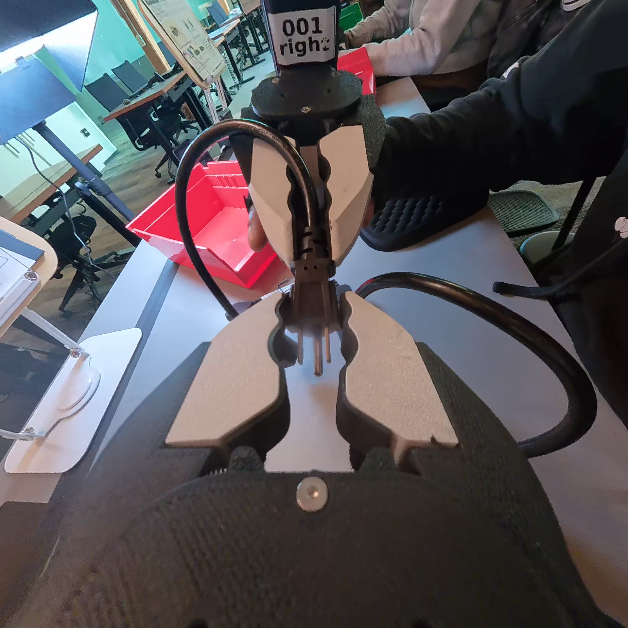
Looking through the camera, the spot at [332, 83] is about 17.2 centimeters away.
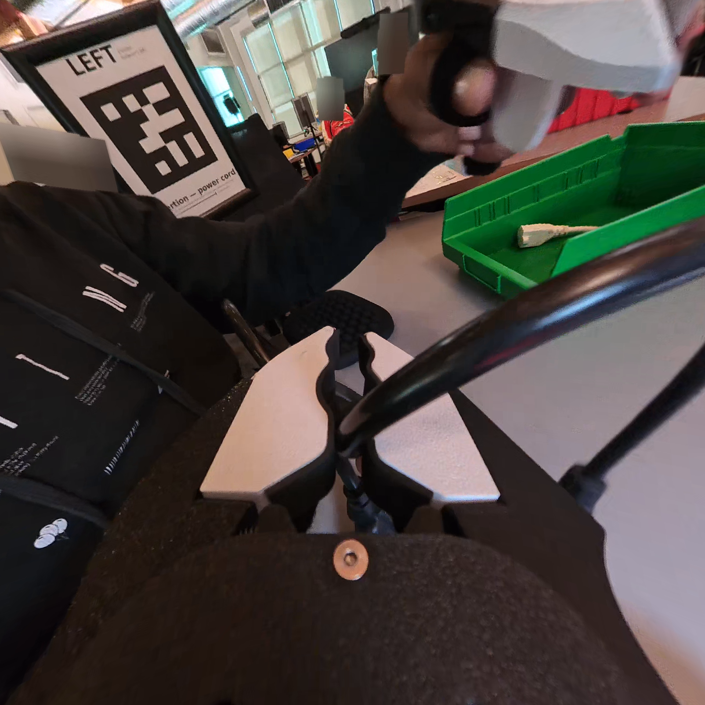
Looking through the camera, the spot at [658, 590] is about 15.8 centimeters away.
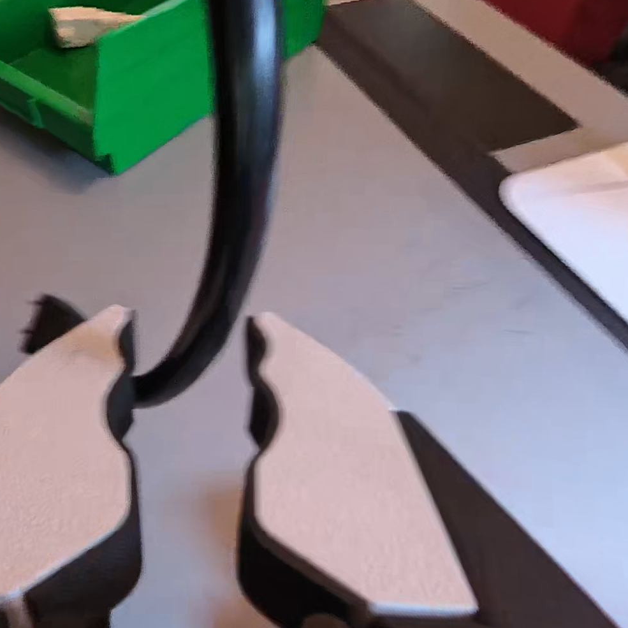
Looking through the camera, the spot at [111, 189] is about 35.7 centimeters away.
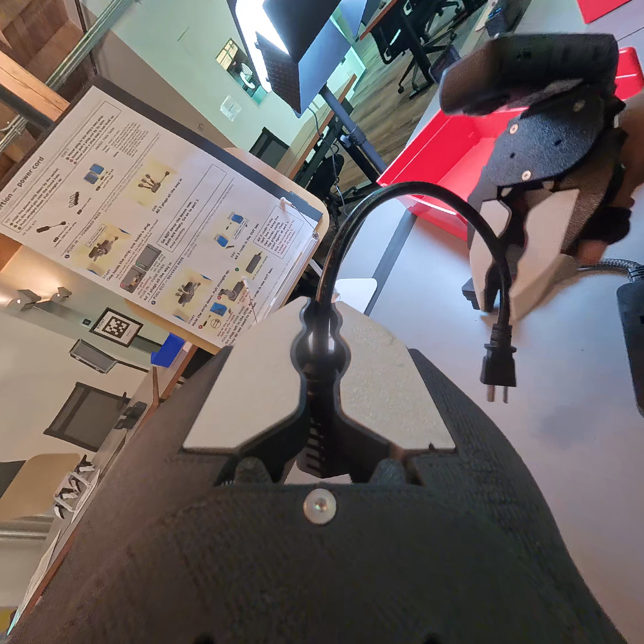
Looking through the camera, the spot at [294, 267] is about 47.9 centimeters away.
